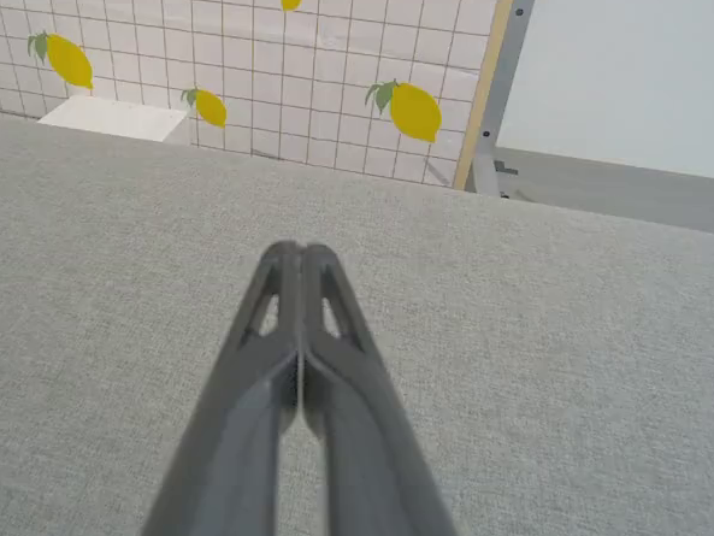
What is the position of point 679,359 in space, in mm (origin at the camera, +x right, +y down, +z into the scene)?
(161, 45, 329)

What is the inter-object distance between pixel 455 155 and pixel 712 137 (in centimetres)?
45.0

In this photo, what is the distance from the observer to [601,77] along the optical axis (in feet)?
3.323

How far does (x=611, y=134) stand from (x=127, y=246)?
95.7 centimetres

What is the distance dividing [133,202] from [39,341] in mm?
127

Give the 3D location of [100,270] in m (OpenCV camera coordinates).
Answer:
(-0.140, 0.002, 0.314)

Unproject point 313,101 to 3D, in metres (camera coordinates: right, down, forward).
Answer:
(-0.067, -0.262, 0.922)

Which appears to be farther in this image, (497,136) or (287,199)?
(497,136)

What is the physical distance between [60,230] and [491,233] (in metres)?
0.270

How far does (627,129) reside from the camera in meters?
1.062

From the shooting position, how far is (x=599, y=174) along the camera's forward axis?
1.124 metres

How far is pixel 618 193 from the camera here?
114.1 centimetres

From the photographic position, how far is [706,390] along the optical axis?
316 mm

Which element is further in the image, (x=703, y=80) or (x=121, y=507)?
(x=703, y=80)

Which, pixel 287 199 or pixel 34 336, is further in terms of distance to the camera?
pixel 287 199

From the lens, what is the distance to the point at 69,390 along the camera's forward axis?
0.253 meters

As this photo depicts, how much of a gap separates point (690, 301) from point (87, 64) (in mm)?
927

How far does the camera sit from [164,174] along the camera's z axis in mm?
406

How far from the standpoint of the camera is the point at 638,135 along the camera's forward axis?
106.7cm

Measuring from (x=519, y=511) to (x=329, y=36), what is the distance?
0.752 metres

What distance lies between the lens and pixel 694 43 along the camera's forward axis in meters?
0.960

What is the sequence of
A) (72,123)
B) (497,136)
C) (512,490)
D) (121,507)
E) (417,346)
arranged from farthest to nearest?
(497,136) → (72,123) → (417,346) → (512,490) → (121,507)

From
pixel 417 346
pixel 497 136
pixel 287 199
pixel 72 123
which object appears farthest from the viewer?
pixel 497 136
